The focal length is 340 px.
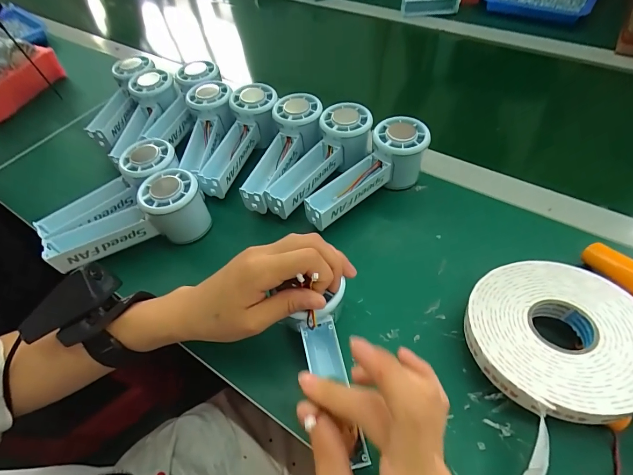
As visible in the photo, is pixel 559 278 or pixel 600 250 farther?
pixel 600 250

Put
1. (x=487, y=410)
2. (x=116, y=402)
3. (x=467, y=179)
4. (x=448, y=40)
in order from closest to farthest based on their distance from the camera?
(x=487, y=410)
(x=467, y=179)
(x=448, y=40)
(x=116, y=402)

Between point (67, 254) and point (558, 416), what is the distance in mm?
415

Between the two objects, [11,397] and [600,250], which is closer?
[11,397]

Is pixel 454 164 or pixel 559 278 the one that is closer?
pixel 559 278

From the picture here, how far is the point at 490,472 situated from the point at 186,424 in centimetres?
31.0

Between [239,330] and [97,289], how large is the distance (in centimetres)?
10.4

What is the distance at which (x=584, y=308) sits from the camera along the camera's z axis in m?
0.248

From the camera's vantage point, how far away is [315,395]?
0.604 feet

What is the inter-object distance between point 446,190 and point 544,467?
0.865 ft

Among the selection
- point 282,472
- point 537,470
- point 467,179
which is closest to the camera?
point 537,470

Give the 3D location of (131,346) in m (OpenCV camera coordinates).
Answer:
(-0.142, 0.084, 0.261)

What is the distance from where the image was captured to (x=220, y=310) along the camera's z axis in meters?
0.233

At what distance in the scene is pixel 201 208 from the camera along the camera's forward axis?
0.355 metres

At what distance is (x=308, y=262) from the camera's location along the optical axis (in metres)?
0.221

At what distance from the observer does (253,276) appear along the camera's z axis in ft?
0.736

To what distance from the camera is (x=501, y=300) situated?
0.263 meters

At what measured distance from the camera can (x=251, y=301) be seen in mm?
227

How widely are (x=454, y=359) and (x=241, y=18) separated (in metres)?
1.130

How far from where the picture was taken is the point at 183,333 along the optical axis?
0.246 meters

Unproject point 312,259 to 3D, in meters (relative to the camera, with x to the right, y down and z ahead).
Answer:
(-0.003, 0.015, 0.222)

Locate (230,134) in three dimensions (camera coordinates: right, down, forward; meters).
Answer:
(-0.105, -0.126, 0.413)

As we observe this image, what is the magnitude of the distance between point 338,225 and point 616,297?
0.231 m
